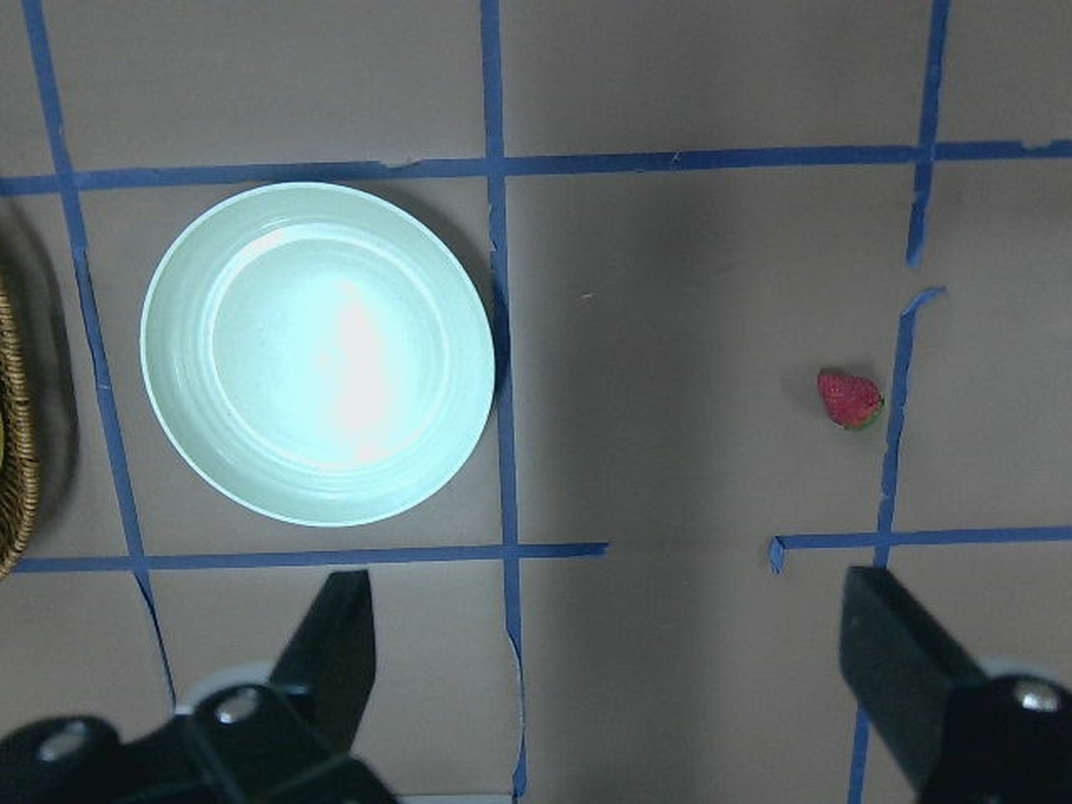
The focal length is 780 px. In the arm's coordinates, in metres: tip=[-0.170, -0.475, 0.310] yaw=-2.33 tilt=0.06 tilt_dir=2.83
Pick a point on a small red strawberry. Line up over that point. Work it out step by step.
Small red strawberry: at (855, 402)
Spot straight below the gripper: (565, 326)
Gap right in the image: about 0.165 m
Gap up in the image: about -0.045 m
Image right, in the arm's axes = (cos(yaw), sin(yaw)) = (cos(-2.33), sin(-2.33)) = (-0.688, -0.725)
Image up, in the arm's axes = (-sin(yaw), cos(yaw)) = (0.725, -0.688)
Move = gap right * image right + gap up * image up = 0.165 * (-0.688, -0.725) + (-0.045) * (0.725, -0.688) = (-0.146, -0.089) m
Goal = tip + move = (-0.170, -0.475) + (-0.146, -0.089) = (-0.316, -0.564) m
Length of the move = sqrt((-0.146)^2 + (-0.089)^2) = 0.171 m
Already lined up (within 0.02 m)? 0.171 >= 0.02, so no
